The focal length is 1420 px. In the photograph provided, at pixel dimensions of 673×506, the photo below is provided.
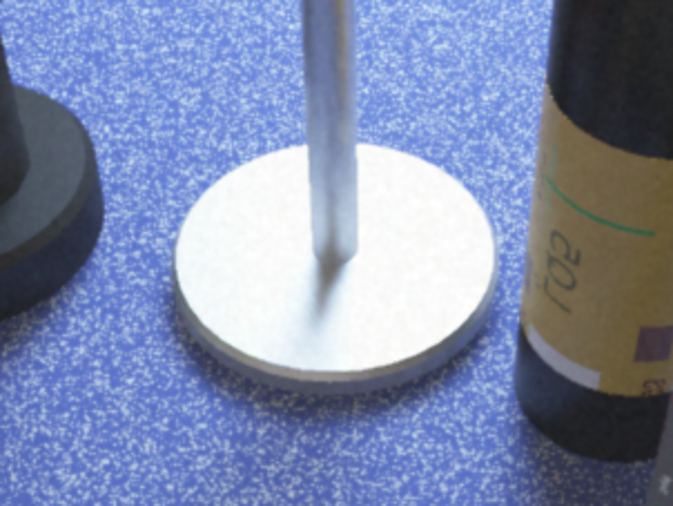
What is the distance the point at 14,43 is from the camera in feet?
2.304

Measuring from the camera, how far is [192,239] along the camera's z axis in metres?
0.586

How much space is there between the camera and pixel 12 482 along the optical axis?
0.521m

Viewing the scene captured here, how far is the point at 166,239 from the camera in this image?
0.606 m

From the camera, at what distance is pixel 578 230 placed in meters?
0.449

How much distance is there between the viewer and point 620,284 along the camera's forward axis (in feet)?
1.488

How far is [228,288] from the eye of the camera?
0.566 meters
